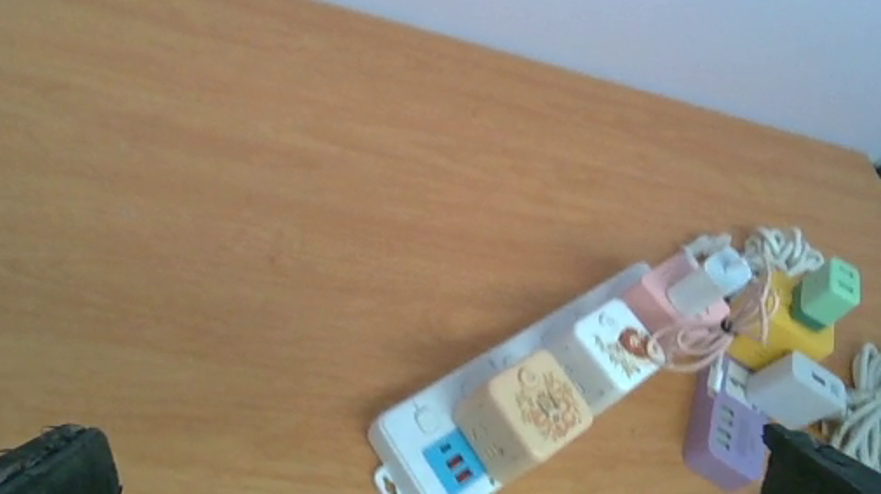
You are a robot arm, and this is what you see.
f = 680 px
What's the span of the green plug @ [827, 291] along its longest direction? Measure in centimeters.
=> 6.0 cm
the green plug @ [827, 291], width
Measure in centimeters.
=> 3.8 cm
How wide is the white plug @ [793, 390] where the fingers would close on it? Measure in centimeters.
=> 6.1 cm
Which of the white plug @ [793, 390] or the white power strip is the shorter distance from the camera?
=> the white power strip
